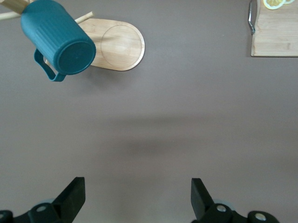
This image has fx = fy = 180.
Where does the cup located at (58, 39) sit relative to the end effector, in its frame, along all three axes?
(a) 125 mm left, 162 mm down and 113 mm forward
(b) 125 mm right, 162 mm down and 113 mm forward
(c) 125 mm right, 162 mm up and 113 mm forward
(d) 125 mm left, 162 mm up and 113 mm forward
d
